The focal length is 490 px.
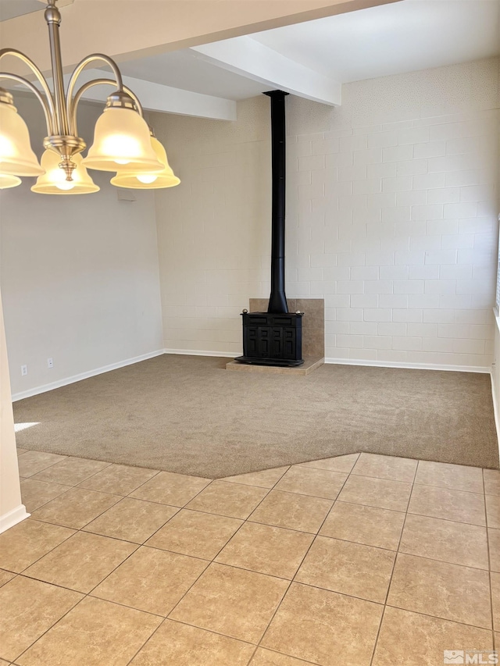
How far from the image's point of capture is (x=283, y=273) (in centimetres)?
594

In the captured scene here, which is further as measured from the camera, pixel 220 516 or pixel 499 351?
pixel 499 351

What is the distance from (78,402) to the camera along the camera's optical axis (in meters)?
4.79

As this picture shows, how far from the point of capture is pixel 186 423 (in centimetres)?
406

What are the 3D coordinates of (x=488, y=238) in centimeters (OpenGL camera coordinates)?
(253, 100, -521)

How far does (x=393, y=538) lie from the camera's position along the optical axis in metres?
2.34

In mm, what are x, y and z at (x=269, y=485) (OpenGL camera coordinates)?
(118, -905, -2920)

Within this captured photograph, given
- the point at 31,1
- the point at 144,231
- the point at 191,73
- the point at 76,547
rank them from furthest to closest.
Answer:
the point at 144,231 > the point at 191,73 > the point at 31,1 > the point at 76,547

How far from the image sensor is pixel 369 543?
231 centimetres

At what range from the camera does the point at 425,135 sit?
17.6ft

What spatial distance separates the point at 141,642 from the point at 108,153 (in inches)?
65.5

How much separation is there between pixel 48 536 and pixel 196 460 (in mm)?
1084

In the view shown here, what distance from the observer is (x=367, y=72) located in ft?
17.3

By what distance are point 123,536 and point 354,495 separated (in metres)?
1.26

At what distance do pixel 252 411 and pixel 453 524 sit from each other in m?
2.14

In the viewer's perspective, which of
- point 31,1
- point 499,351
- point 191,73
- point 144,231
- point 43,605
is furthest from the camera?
point 144,231

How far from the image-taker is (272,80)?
4.50 m

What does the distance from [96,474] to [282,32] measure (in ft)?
12.3

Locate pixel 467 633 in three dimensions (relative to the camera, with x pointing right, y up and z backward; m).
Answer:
(0.77, -1.06, -1.74)

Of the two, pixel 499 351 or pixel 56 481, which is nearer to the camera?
pixel 56 481

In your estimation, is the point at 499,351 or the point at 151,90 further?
the point at 151,90

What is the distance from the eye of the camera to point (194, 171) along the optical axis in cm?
665

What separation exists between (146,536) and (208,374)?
341 centimetres
